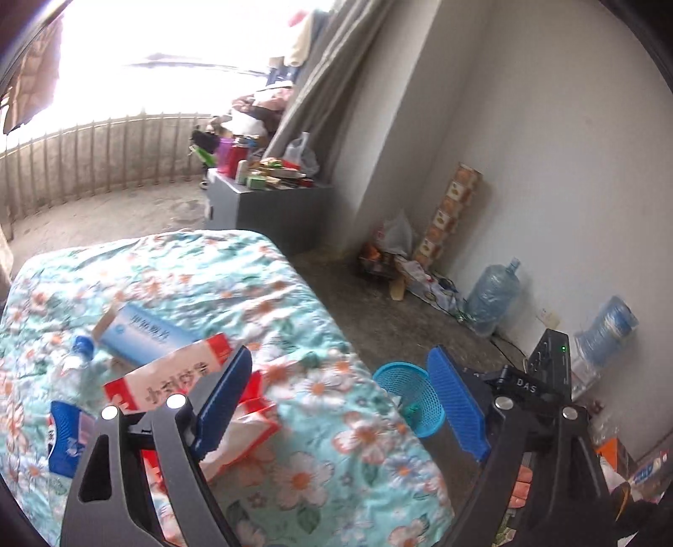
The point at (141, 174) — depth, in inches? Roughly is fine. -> It's roughly 58 inches from the lens.
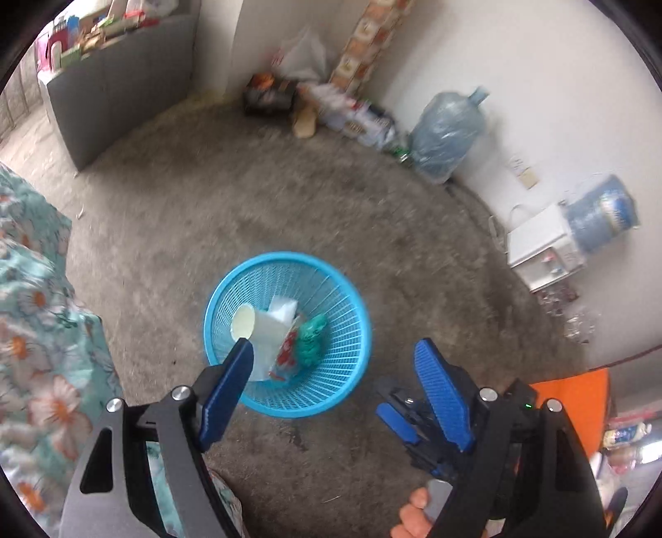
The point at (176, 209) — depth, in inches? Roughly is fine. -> It's roughly 22 inches from the lens.
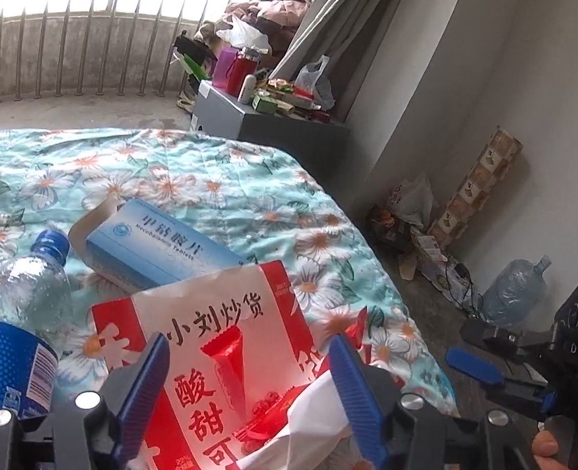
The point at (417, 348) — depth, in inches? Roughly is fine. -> It's roughly 11 inches from the lens.
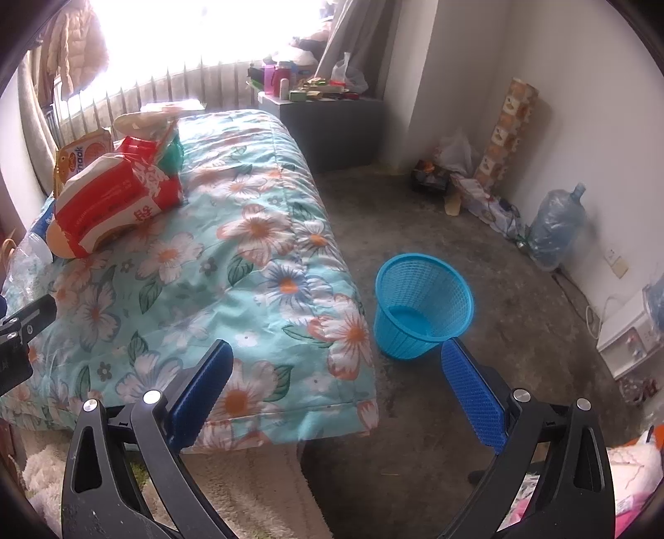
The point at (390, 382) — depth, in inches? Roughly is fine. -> It's roughly 25 inches from the lens.
